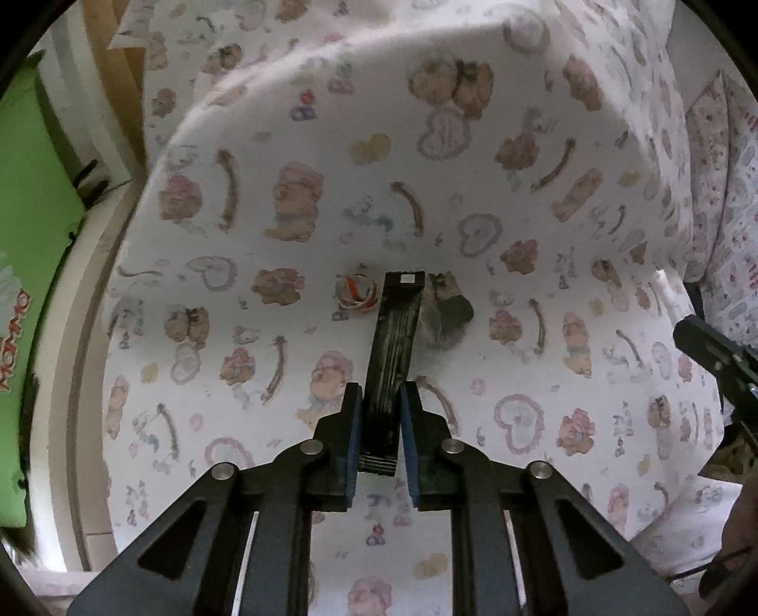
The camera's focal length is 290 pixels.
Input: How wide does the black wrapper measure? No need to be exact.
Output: 2 centimetres
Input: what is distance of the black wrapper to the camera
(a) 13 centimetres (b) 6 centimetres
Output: a
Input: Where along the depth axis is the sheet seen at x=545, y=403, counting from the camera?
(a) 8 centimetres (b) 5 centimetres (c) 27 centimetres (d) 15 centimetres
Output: d
